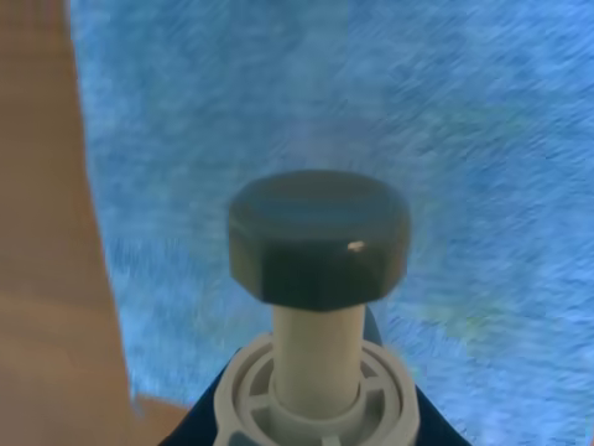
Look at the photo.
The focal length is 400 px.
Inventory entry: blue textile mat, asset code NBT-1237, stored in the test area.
Estimate the camera's range to the blue cloth @ (470, 186). Answer in cm.
Answer: 18.8
Is the point at (446, 297) nearer than 10 cm to the camera or not?
Answer: No.
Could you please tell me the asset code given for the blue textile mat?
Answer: The asset code for the blue textile mat is NBT-1237.
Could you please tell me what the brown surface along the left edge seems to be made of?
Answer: Apparently wood
Using depth, how far is the point at (269, 369) from the point at (524, 330), in cm?
Answer: 17.7
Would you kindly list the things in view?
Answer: A dark knob-like cap on a pale post, a round pale fitting, a blue cloth or mat, and a brown surface are in view.
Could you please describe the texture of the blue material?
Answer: Fuzzy and mottled
What's the z-distance of the point at (269, 369) from the camera, in cm?
Answer: 8.4
